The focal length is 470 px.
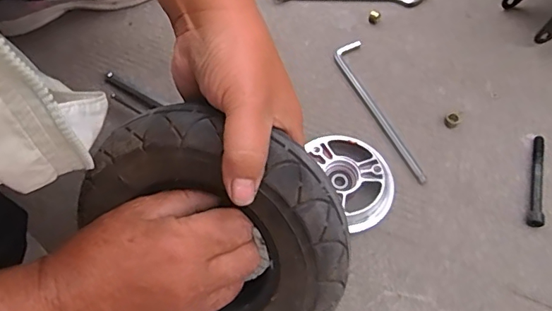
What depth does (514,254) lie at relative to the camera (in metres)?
0.46

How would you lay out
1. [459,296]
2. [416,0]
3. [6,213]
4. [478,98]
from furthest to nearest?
[416,0]
[478,98]
[459,296]
[6,213]

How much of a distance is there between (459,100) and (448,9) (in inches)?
5.49

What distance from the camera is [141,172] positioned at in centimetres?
28.5

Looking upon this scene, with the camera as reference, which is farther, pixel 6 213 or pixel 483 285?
pixel 483 285

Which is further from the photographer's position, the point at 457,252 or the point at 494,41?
the point at 494,41

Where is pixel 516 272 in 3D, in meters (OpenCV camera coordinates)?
(0.219, 0.106, 0.451)

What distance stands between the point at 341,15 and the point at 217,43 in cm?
38.3

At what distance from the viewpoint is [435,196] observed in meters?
0.48

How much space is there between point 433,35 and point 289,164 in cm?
39.1

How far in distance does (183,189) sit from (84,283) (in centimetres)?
7.7

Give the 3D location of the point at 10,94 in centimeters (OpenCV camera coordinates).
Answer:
(-9.3, -2.1, 15.8)

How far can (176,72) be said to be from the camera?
0.960 feet

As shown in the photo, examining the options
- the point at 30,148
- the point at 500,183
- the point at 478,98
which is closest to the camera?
the point at 30,148

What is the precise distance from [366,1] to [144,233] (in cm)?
46.9

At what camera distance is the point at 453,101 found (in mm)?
538

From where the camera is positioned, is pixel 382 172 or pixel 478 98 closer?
pixel 382 172

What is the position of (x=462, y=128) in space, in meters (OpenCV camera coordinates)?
(0.201, -0.031, 0.519)

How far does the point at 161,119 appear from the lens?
277mm

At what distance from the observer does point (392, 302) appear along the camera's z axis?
0.44m

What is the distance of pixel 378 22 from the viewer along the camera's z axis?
0.59m

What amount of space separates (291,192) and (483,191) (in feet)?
0.97

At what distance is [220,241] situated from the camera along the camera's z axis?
0.885 ft
